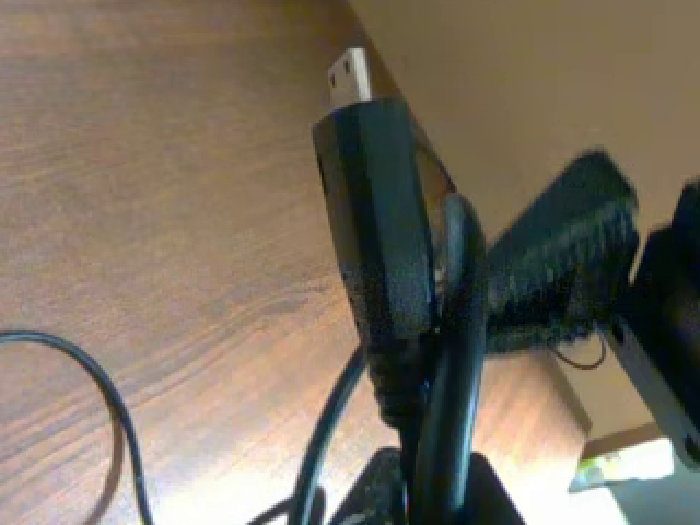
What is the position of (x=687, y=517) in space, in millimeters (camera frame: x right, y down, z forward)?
(1340, 1015, 2693)

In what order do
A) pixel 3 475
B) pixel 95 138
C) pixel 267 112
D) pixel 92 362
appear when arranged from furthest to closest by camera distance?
pixel 267 112, pixel 95 138, pixel 92 362, pixel 3 475

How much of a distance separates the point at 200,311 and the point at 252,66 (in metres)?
0.311

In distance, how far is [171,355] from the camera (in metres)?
0.548

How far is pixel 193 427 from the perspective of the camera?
53.6 centimetres

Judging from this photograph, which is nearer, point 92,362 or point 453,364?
point 453,364

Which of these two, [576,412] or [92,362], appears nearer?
[92,362]

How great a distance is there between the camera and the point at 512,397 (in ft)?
2.887

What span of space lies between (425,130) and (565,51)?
0.231m

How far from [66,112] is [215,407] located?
25.3 cm

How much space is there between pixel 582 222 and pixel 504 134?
80.6 centimetres

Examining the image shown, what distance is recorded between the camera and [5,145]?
0.522 meters

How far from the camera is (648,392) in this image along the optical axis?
0.201 meters

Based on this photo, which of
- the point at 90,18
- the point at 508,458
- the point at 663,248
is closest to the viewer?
the point at 663,248

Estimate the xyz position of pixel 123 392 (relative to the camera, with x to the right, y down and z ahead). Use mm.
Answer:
(-151, 88, 508)

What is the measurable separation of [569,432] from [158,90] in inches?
26.56

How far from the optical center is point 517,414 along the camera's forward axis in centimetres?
87.1

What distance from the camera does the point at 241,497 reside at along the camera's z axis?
541 mm

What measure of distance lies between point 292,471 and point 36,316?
22.6 cm

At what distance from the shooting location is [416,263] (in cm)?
10.1

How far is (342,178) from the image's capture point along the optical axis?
101 mm

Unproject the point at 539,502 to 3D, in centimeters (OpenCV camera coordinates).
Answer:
(22.4, 28.2, 82.2)

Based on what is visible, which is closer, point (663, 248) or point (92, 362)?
point (663, 248)
